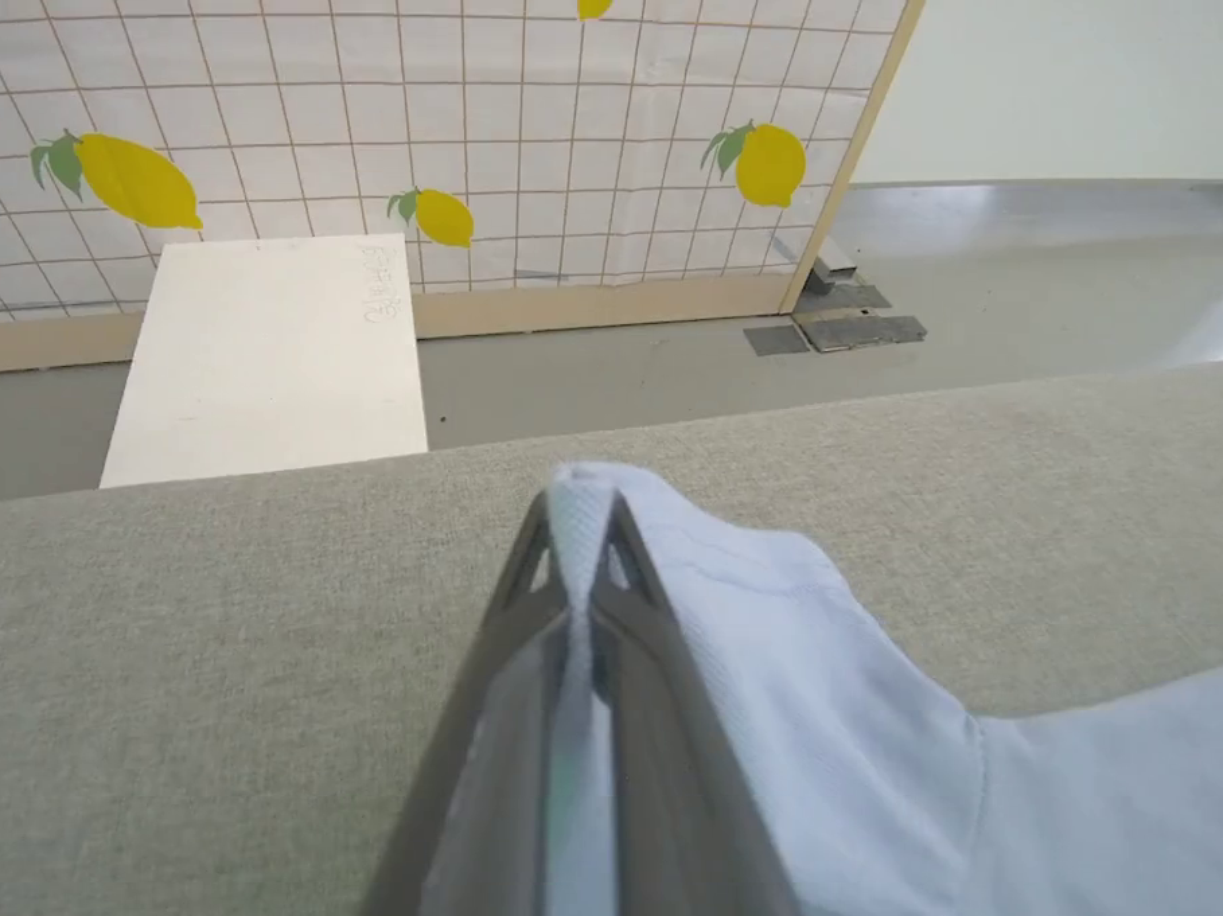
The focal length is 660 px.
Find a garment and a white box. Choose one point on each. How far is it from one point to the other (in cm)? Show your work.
Garment: pixel (1040, 809), depth ≈ 14.4 cm
White box: pixel (267, 355), depth ≈ 53.1 cm
Gap in the image plane ≈ 38.0 cm
Depth gap = 53.1 − 14.4 = 38.7 cm
Distance = √(gap in the image plane² + depth gap²) = √(38.0² + 38.7²) = 54.2 cm
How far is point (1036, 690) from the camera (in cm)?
16.5
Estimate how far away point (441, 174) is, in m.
0.608
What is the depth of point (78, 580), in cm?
17.4
